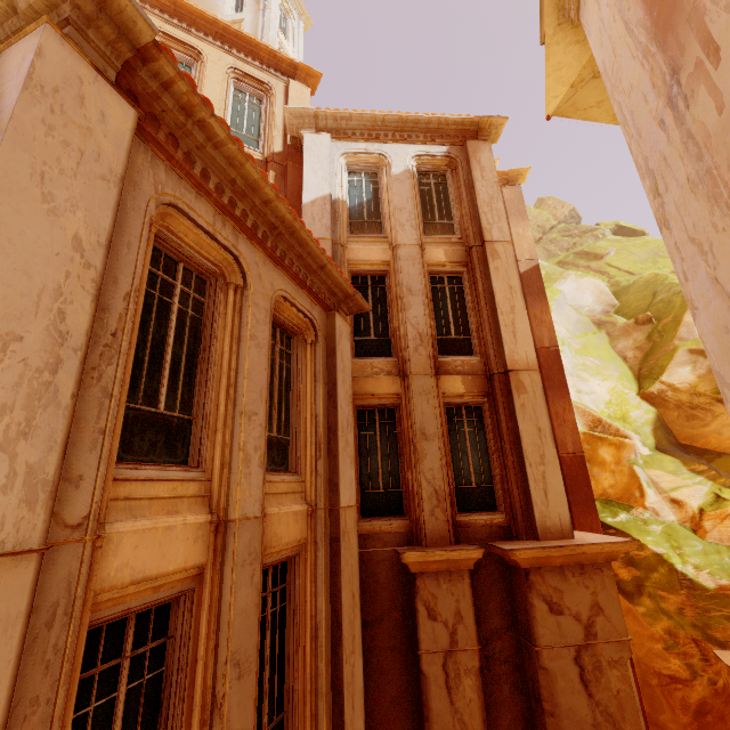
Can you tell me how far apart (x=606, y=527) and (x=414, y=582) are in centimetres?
1032

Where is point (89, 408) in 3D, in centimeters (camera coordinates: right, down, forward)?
(-222, 35, 294)

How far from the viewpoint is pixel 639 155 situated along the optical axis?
7.00 metres

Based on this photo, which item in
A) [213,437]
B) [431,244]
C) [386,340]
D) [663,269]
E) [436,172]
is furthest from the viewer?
[663,269]

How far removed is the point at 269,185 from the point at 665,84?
6200 millimetres

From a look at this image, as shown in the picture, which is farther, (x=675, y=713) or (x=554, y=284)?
(x=554, y=284)

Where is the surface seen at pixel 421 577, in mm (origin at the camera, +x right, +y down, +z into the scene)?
(1154, 4346, 7457)

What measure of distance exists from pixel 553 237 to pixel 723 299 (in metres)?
36.5

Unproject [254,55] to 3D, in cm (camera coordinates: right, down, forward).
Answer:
(-381, -1071, 1262)

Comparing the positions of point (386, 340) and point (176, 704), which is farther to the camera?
point (386, 340)

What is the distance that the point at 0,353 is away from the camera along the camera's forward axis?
7.47 ft

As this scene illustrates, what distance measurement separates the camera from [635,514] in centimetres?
1419

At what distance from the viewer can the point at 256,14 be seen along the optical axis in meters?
21.4

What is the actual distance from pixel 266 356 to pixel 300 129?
30.5 ft

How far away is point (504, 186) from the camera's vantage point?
1605 centimetres

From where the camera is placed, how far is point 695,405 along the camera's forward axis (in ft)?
56.5

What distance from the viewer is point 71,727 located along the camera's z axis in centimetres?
286

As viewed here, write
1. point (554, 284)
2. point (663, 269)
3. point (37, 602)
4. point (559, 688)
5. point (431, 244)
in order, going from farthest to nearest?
point (663, 269) → point (554, 284) → point (431, 244) → point (559, 688) → point (37, 602)

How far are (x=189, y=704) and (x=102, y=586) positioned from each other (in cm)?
176

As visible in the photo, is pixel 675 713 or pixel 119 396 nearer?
pixel 119 396

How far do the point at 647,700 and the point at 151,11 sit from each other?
25.1 m

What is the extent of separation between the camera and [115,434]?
3.24m

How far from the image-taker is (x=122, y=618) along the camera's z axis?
3.35 meters
